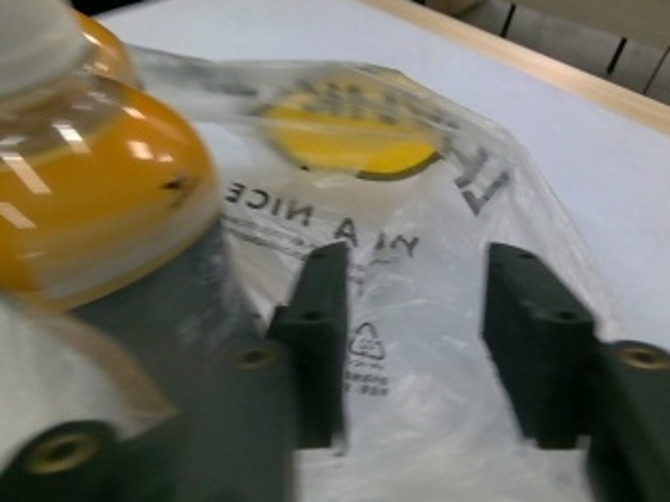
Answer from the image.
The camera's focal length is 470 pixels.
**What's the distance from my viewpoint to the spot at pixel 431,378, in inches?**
About 7.7 inches.

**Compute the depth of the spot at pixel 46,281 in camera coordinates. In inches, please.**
Looks like 3.8 inches.

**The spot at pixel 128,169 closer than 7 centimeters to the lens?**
no

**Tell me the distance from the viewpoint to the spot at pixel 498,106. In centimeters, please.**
32.7 centimeters or so.

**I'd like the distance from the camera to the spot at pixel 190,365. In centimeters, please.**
I'd say 14.0 centimeters.

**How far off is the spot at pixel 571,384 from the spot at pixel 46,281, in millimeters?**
Roughly 99 millimeters in a straight line.

